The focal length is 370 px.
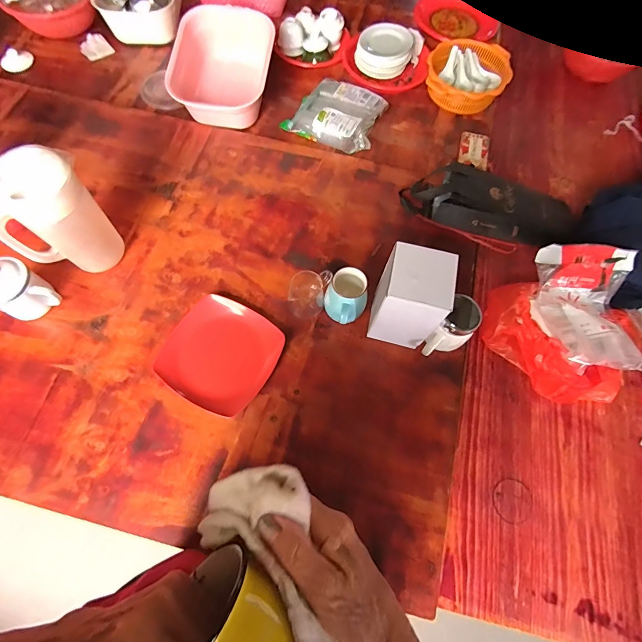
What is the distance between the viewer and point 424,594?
0.60 metres

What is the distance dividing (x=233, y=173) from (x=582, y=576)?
107.7 centimetres

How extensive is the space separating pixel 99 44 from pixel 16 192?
81.3 cm

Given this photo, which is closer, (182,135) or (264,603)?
(264,603)

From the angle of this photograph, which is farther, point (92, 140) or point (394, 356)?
point (92, 140)

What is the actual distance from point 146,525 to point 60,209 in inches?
21.67

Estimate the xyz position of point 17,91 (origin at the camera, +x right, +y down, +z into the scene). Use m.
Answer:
(-0.831, -0.627, 1.003)

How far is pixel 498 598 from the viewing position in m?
0.60

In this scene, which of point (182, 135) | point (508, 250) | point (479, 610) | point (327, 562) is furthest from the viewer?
point (182, 135)

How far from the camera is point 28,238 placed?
2.677ft

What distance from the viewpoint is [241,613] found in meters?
0.20

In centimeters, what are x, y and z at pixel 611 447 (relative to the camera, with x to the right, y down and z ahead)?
(55.2, 23.9, 69.6)

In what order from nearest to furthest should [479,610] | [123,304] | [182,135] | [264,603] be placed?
[264,603] < [479,610] < [123,304] < [182,135]

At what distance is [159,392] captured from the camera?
69.9 centimetres

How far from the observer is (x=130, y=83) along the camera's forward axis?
1051 mm

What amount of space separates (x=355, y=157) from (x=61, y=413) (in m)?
0.87

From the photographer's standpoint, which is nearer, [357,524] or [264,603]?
[264,603]

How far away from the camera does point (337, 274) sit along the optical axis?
2.251ft

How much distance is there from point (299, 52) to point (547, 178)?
78.4 centimetres

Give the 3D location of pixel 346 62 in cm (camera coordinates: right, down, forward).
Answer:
(7.4, -75.5, 107.1)

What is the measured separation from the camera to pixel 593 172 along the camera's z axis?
93.2cm

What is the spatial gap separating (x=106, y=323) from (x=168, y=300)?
5.11 inches

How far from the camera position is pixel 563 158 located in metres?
0.95
